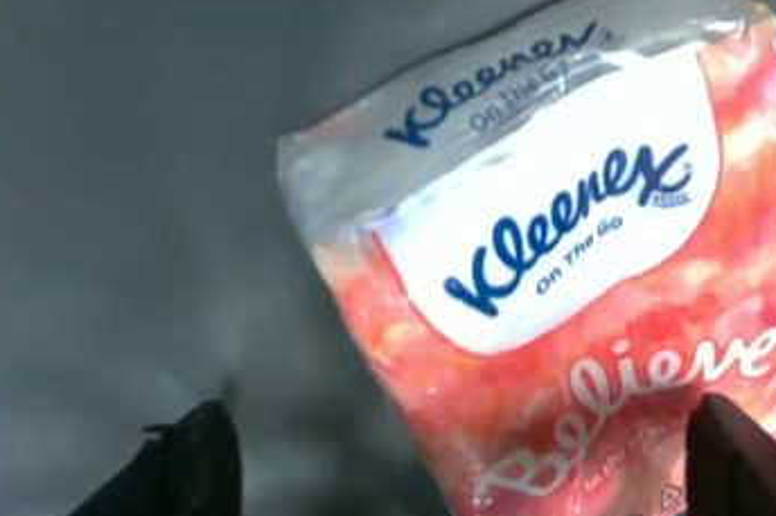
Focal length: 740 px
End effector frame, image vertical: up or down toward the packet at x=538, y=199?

Up.

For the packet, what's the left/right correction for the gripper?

0.007 meters right.

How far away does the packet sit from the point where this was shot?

0.074 meters.

